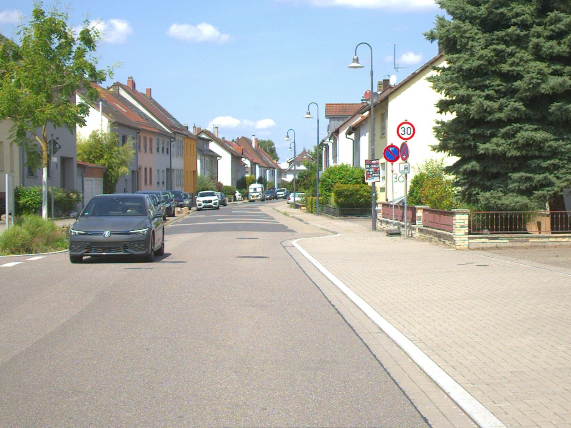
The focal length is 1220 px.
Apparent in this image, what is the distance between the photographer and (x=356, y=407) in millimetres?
8775

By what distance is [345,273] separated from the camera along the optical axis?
2292 centimetres

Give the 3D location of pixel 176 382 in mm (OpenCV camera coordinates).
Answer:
(-888, 1366, 9978)

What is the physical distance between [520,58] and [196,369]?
21718 millimetres

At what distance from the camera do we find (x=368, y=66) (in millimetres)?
46207

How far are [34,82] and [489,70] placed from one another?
12.5 meters

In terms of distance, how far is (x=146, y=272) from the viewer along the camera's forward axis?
23081 mm

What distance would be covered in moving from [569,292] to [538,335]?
16.6ft

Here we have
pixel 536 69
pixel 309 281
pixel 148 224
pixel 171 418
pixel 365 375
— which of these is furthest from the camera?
pixel 536 69

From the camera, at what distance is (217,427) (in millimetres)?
7975

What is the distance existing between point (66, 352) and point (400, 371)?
3268mm

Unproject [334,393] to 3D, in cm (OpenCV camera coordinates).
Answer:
(37, 135, 925)

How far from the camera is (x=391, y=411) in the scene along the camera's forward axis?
8573 mm

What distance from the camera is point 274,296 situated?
18077 mm

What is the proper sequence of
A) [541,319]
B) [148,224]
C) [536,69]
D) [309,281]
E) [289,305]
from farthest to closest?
[536,69] → [148,224] → [309,281] → [289,305] → [541,319]

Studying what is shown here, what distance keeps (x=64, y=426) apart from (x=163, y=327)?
5845 millimetres

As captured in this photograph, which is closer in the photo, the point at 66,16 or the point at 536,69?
the point at 536,69

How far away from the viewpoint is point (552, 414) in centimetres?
827

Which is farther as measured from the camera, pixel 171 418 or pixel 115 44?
pixel 115 44

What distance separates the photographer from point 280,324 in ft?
46.7

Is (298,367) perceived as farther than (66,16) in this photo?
No

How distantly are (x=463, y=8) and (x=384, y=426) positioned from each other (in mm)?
25269

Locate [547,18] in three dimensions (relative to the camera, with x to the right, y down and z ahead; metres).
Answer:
(6.68, -4.97, 31.08)
